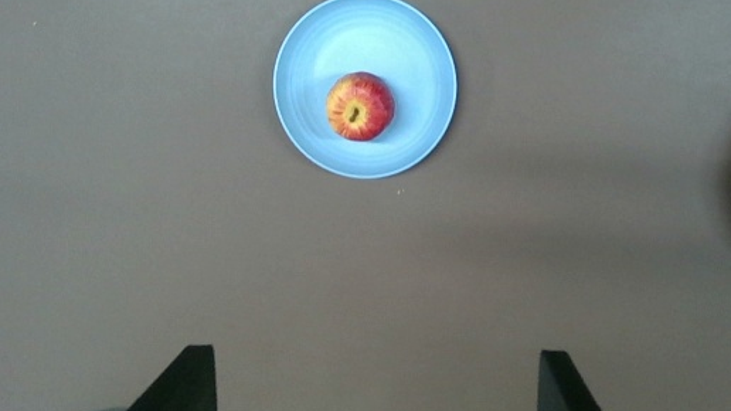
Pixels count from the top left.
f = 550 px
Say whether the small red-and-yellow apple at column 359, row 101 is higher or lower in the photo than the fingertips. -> higher
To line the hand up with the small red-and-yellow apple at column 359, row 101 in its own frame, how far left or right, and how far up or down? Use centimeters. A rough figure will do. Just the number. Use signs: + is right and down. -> -4, -10
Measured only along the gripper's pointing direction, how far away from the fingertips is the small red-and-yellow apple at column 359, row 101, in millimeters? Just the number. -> 408
